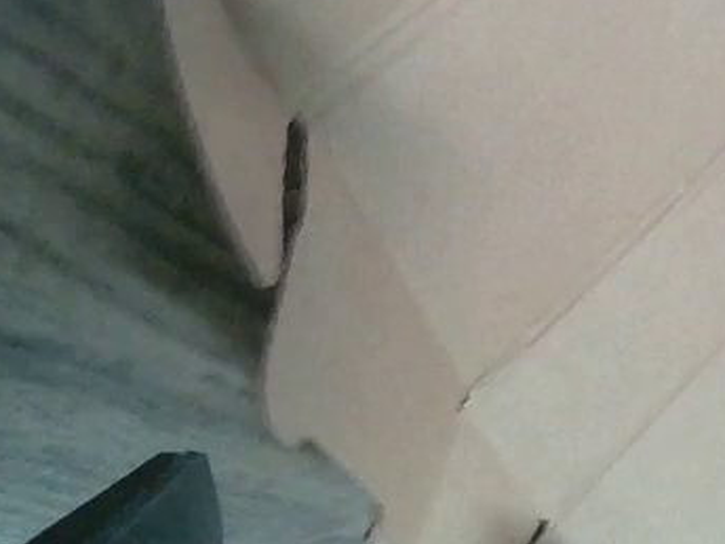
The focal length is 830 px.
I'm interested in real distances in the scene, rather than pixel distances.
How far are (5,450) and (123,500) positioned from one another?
7.5 cm

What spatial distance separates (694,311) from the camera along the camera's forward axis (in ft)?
0.779

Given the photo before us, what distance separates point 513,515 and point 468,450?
0.024 meters

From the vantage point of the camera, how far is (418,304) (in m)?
0.201

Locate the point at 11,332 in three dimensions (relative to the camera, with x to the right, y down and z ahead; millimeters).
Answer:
(-58, 10, 149)

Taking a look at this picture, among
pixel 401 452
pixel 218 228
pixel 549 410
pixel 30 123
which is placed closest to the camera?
pixel 30 123

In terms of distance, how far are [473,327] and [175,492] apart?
128mm

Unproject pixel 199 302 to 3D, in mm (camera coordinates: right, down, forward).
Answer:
(-31, 6, 170)

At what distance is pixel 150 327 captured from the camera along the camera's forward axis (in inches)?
6.45

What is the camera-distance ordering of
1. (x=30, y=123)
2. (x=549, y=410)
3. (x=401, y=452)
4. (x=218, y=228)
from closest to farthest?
(x=30, y=123) < (x=218, y=228) < (x=401, y=452) < (x=549, y=410)

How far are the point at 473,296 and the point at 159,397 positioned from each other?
0.080 m

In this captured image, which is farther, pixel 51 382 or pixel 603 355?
pixel 603 355

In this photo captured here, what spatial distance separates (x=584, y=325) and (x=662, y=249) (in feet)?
0.108

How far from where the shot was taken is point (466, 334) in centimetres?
20.9

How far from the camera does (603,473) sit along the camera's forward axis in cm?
23.2

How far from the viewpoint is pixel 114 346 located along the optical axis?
16.0cm

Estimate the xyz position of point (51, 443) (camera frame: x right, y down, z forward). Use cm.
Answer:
(-5.2, 2.9, 15.3)

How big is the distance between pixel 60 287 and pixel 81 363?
0.014 metres

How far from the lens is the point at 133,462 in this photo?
0.161 meters

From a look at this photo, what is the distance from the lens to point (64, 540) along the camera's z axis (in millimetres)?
77

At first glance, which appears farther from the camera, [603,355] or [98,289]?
[603,355]

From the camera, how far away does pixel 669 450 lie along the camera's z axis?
241 mm

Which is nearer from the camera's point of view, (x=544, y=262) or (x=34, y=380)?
(x=34, y=380)
